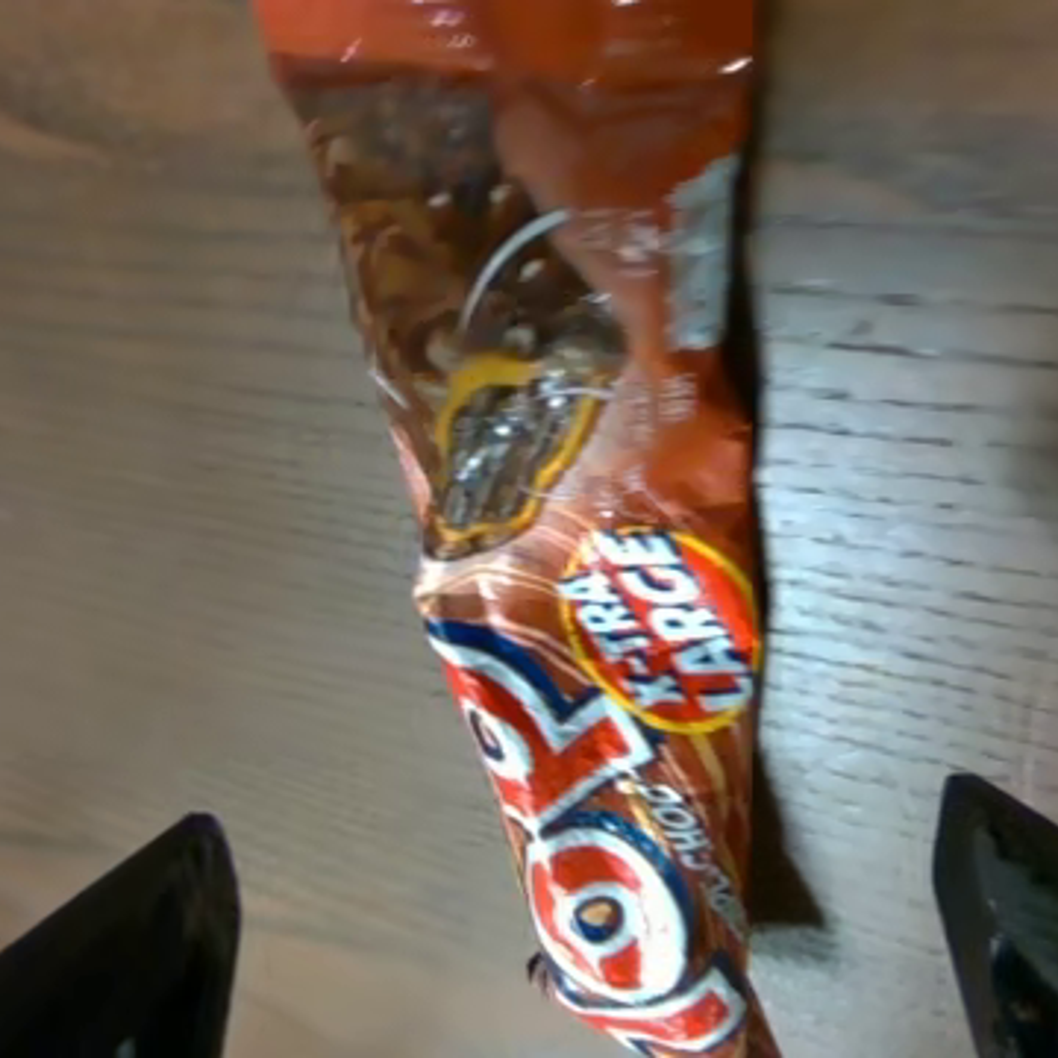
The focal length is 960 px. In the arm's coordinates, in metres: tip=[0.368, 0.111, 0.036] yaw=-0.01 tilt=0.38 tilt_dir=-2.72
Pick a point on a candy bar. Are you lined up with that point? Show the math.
Candy bar: at (565, 592)
Spot straight below the gripper: (638, 678)
Gap right in the image ≈ -0.009 m
Gap up in the image ≈ 0.013 m
Image right, in the arm's axes = (cos(yaw), sin(yaw)) = (cos(-0.01), sin(-0.01)) = (1.000, -0.010)
Image up, in the arm's axes = (-sin(yaw), cos(yaw)) = (0.010, 1.000)
Move = gap right × image right + gap up × image up = -0.009 × (1.000, -0.010) + 0.013 × (0.010, 1.000) = (-0.009, 0.013) m
New position = tip + move = (0.368, 0.111) + (-0.009, 0.013) = (0.359, 0.124) m
Length of the move = √((-0.009)² + 0.013²) = 0.016 m
Lined up (within 0.02 m)? 0.016 < 0.02, so yes
